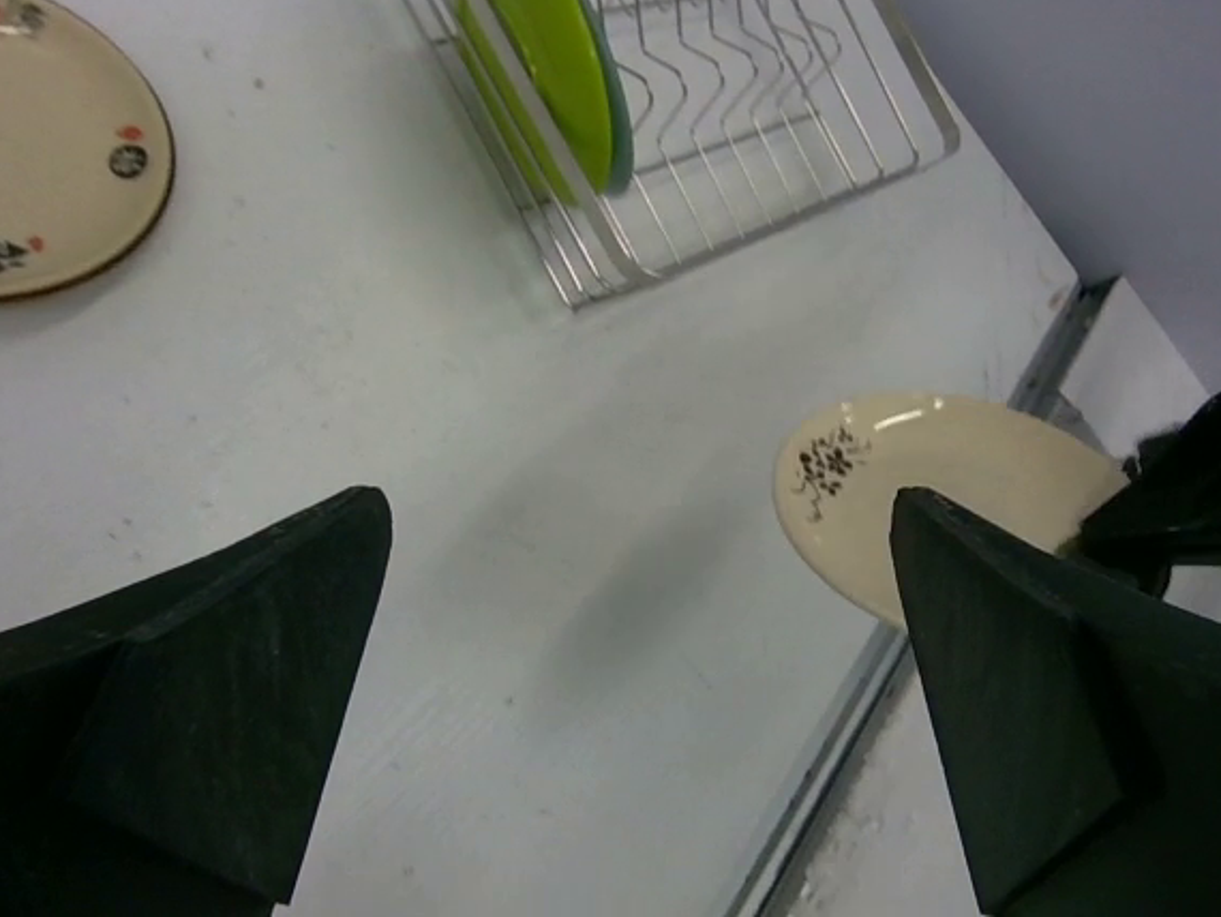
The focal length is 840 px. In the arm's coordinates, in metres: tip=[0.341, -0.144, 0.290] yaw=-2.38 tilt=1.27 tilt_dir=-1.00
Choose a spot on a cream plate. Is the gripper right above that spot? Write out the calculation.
Cream plate: pixel (76, 146)
Where the gripper would land: (337, 628)
Gap right in the picture ≈ -0.139 m
Gap up in the picture ≈ 0.198 m
Picture right, in the arm's axes = (cos(yaw), sin(yaw)) = (cos(-2.38), sin(-2.38)) = (-0.724, -0.690)
Picture up, in the arm's axes = (-sin(yaw), cos(yaw)) = (0.690, -0.724)
Move = gap right × picture right + gap up × picture up = -0.139 × (-0.724, -0.690) + 0.198 × (0.690, -0.724) = (0.237, -0.047) m
Target = tip + move = (0.341, -0.144) + (0.237, -0.047) = (0.578, -0.191) m
Distance to move = √(0.237² + (-0.047)²) = 0.242 m
Lined up (within 0.02 m)? 0.242 ≥ 0.02, so no
